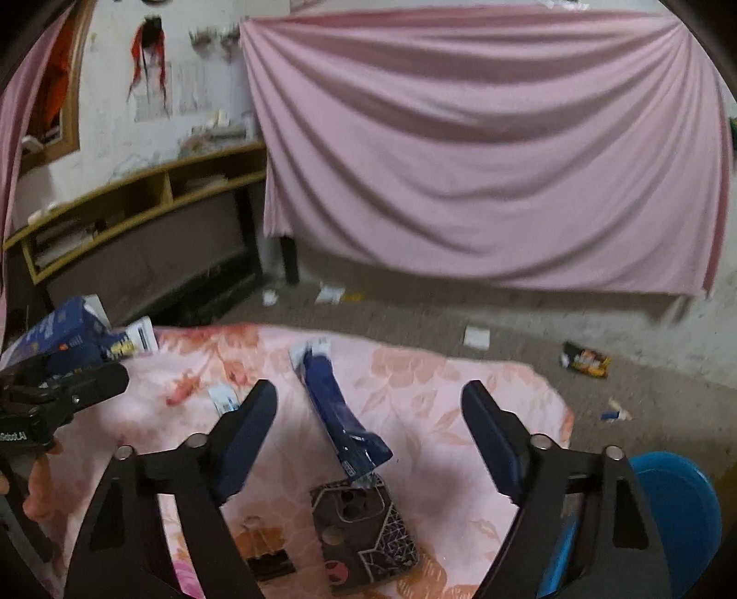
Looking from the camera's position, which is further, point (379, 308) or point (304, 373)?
point (379, 308)

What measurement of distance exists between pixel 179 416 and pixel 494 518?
243 mm

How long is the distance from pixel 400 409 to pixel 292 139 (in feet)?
3.318

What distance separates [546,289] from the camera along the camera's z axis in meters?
0.781

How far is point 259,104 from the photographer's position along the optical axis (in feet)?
2.752

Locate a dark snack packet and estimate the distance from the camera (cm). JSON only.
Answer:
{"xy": [584, 360], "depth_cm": 81.5}

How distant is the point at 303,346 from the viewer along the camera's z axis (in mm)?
259

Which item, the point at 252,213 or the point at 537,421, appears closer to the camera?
the point at 537,421

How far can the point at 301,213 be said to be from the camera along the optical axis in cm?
102.6

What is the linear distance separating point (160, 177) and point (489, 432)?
3.220ft

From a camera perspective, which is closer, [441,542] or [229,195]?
[441,542]

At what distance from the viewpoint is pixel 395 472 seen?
0.158 metres

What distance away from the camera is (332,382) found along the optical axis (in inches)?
7.70

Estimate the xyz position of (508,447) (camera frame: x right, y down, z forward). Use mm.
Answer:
(41, 40, 67)

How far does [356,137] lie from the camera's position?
822 millimetres

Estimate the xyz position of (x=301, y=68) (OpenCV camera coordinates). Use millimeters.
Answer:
(-233, -875, 747)

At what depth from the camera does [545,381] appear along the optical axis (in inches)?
8.94

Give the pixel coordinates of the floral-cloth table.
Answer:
(460, 383)

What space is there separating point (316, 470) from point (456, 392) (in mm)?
116

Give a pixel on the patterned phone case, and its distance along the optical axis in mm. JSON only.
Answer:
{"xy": [365, 530], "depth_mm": 118}
